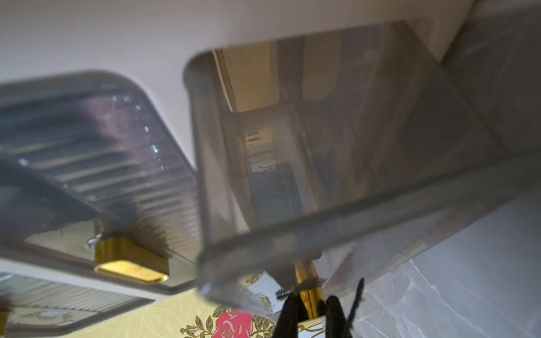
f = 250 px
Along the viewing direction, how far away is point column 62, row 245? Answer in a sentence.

The camera is 10.8 cm from point column 62, row 245.

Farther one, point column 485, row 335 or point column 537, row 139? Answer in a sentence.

It would be point column 485, row 335.

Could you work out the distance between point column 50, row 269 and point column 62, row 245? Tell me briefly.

approx 1.0 cm

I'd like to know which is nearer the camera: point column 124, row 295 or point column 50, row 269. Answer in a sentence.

Pretty sure it's point column 50, row 269.

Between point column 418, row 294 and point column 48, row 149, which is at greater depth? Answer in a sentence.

My answer is point column 418, row 294.

